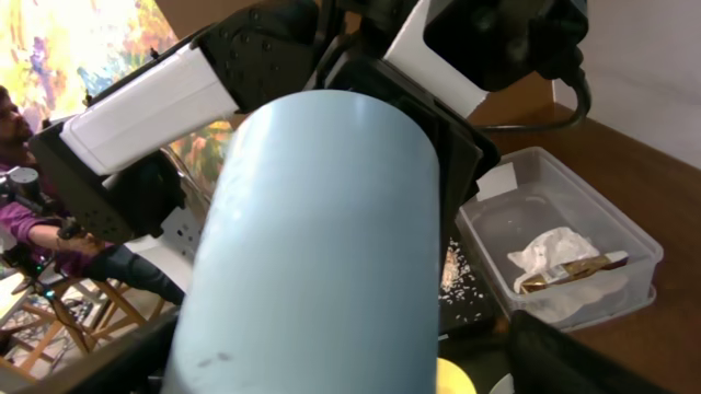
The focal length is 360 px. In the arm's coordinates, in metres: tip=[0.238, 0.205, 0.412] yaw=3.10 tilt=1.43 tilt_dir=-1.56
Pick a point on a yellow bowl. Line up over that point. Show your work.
Yellow bowl: at (446, 378)
Where the gripper would land: (346, 326)
Offset right in the image: about -0.013 m, after correcting for the viewing angle (in raw pixels, the point is right of the landing spot)
Offset up in the image: about 0.193 m, after correcting for the viewing angle (in raw pixels, the point is below the landing spot)
Image right, in the arm's axes = (cos(yaw), sin(yaw)) = (cos(3.10), sin(3.10)) = (-0.999, 0.042)
Image up, in the arm's axes = (-sin(yaw), cos(yaw)) = (-0.042, -0.999)
Move = offset right * image right + offset up * image up = -0.013 * (-0.999, 0.042) + 0.193 * (-0.042, -0.999) = (0.005, -0.193) m
Goal = tip + move = (0.238, 0.205) + (0.005, -0.193) = (0.243, 0.012) m
Length of the move = sqrt(0.005^2 + (-0.193)^2) = 0.193 m
Already lined up (within 0.02 m)? 0.193 >= 0.02, so no
